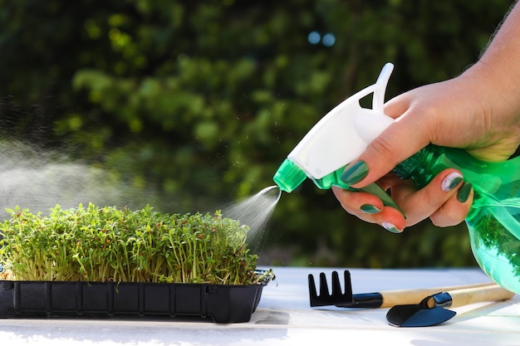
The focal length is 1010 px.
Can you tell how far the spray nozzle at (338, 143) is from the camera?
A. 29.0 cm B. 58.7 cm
B
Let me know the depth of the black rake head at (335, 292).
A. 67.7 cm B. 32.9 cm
A
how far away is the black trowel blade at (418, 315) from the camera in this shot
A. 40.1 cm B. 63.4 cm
B
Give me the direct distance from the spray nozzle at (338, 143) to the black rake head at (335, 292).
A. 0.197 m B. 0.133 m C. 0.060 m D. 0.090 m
B
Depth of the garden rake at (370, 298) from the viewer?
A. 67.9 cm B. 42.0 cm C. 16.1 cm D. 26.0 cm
A
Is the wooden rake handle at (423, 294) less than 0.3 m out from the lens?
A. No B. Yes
A
